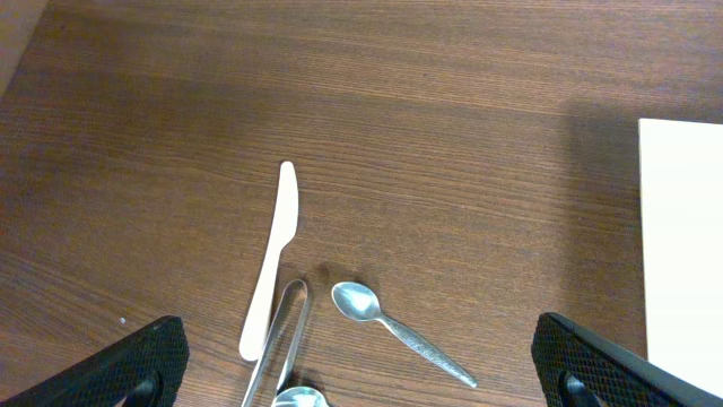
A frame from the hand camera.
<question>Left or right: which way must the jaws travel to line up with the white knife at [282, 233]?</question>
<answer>left</answer>
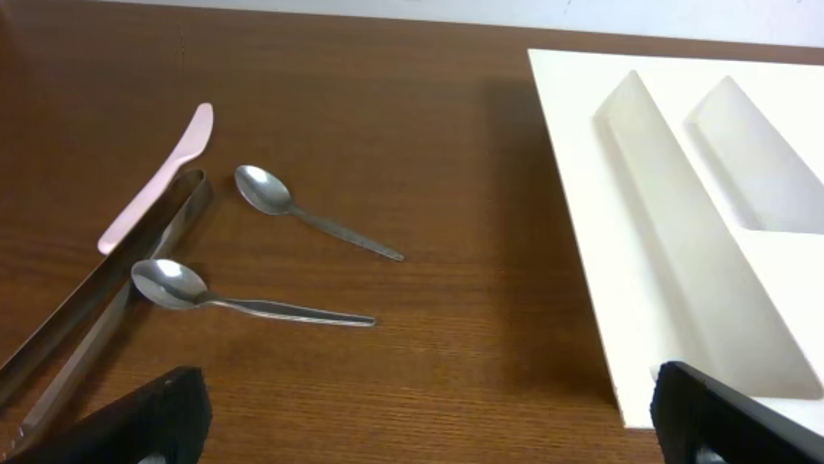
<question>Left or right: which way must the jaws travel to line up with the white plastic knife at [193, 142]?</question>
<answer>left</answer>
